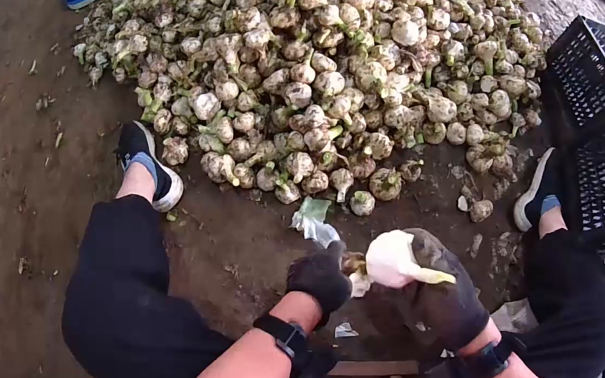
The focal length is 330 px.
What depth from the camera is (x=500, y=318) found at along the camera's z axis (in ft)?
1.89

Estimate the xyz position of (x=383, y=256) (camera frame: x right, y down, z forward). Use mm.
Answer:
(81, 67, 319)

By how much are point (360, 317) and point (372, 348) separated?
0.07 meters

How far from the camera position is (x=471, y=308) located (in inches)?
11.32

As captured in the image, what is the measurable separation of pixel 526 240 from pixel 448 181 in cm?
24.9

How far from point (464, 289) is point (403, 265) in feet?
0.23

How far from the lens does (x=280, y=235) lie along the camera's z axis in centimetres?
65.5

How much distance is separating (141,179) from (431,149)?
0.62 m

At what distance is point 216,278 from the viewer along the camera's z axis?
628 mm

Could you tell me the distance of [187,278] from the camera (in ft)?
2.06

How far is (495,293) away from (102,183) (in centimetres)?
94.1

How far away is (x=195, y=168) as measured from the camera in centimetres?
69.6

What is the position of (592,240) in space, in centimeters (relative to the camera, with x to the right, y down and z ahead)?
(58.5, 9.5, 48.0)

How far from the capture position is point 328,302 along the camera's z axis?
0.37 meters

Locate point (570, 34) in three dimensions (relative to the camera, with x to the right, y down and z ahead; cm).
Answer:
(67.5, -44.6, 59.5)

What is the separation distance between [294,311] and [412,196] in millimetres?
426

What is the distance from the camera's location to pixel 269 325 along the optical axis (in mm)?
345

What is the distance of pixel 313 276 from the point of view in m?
0.39
